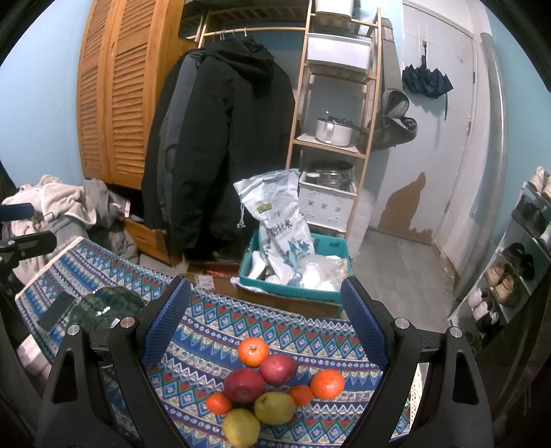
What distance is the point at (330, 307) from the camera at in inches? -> 23.8 inches
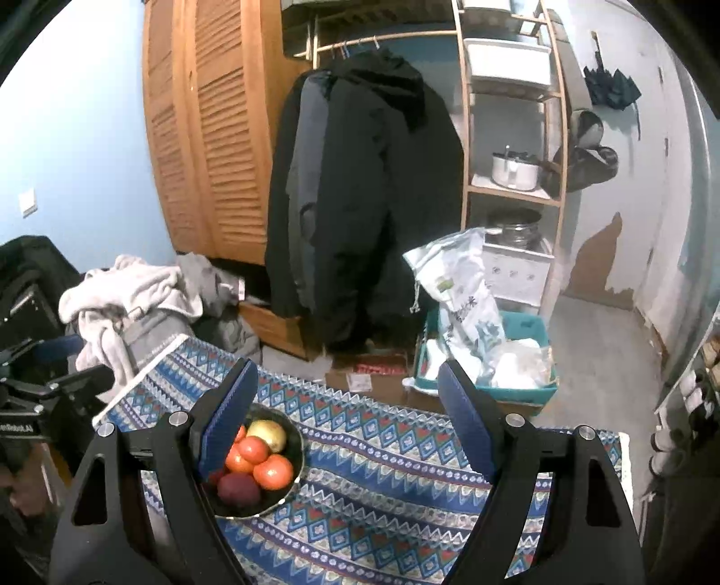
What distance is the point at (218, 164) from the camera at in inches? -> 31.1 inches
